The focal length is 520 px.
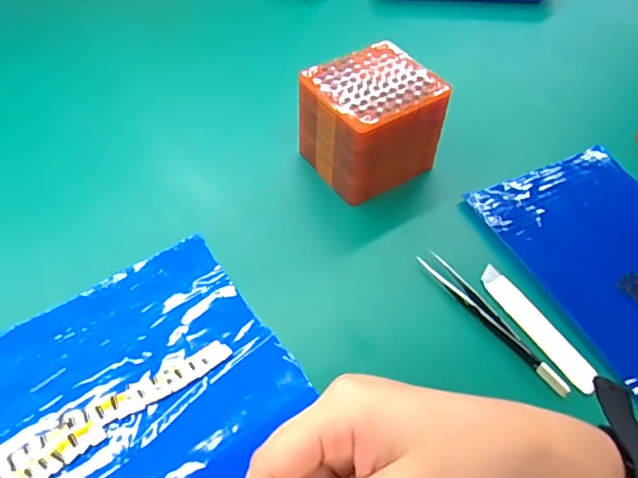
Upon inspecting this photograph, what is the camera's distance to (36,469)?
29.5cm

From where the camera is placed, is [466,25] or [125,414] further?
[466,25]

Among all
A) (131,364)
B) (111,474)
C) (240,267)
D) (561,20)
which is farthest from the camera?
(561,20)

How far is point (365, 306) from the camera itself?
1.186ft

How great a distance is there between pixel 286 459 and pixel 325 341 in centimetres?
15.4

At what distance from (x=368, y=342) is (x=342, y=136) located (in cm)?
15.1

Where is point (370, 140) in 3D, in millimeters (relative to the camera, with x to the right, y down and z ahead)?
(37, -71, 377)

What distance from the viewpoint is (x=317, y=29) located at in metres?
0.603

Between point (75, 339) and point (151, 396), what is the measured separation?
73 mm

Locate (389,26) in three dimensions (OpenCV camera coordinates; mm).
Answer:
(84, -251, 616)

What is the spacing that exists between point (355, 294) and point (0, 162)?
1.151 ft

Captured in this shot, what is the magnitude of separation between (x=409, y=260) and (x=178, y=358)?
17.6 cm

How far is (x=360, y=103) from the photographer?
1.255 ft

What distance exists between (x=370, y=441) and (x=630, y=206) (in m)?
0.335

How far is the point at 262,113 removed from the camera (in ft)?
1.626

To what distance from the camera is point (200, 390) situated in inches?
12.85

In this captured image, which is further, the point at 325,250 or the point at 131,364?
the point at 325,250

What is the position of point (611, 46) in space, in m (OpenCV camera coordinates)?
(0.297, -0.196, 0.529)

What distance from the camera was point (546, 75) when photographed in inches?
20.60

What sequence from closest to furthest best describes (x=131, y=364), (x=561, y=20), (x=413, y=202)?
(x=131, y=364)
(x=413, y=202)
(x=561, y=20)

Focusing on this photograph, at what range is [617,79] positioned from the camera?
491 mm

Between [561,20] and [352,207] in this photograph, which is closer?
[352,207]

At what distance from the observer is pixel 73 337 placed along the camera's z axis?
1.150 feet
